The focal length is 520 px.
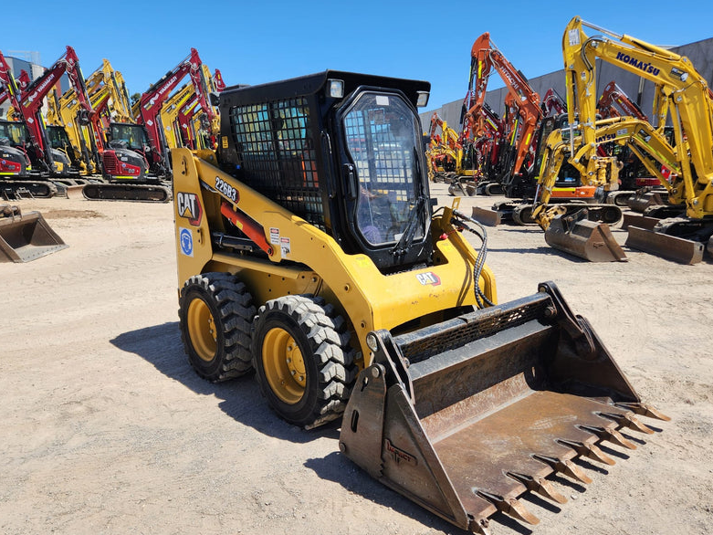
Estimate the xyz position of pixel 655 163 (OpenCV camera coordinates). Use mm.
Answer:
(7740, -2675, 13300)

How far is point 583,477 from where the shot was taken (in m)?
2.81

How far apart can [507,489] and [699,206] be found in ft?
29.2

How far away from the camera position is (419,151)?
411 cm

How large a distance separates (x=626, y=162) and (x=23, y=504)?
19.8 meters

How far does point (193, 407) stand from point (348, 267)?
1.76 metres

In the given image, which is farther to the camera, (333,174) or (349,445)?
(333,174)

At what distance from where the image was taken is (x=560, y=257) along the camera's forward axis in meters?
9.41

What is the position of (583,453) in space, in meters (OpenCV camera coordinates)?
(1.34, 1.10, 3.00)

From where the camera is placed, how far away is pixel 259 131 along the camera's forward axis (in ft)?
13.7

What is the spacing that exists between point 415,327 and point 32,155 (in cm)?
2101

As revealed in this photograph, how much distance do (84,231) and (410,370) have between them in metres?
11.6

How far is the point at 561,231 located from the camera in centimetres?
978

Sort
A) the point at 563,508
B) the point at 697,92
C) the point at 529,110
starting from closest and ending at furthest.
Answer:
the point at 563,508 < the point at 697,92 < the point at 529,110

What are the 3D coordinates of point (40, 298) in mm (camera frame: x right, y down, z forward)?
(-4204, 426, 7140)

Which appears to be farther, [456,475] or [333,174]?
[333,174]

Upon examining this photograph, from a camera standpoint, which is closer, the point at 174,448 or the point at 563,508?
the point at 563,508

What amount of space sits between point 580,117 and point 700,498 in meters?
9.74

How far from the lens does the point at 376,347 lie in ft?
9.17

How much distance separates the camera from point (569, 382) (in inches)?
148

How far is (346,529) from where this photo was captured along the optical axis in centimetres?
261

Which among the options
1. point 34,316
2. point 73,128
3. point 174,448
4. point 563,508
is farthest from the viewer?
point 73,128

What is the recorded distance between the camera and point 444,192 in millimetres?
24468
